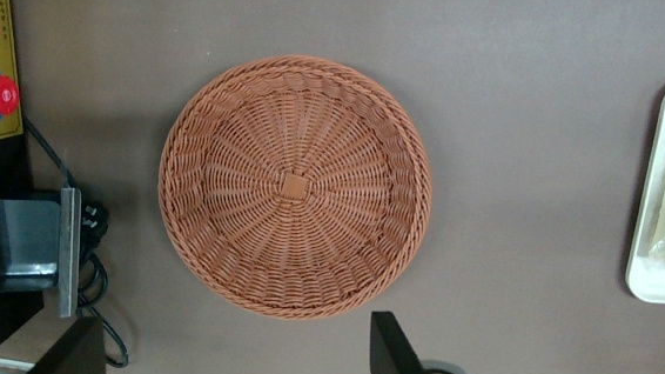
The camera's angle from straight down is 15 degrees.
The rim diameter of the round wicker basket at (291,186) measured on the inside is 27.4cm.
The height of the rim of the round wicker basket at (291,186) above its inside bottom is 4.4cm.
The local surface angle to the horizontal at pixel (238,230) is 3 degrees.
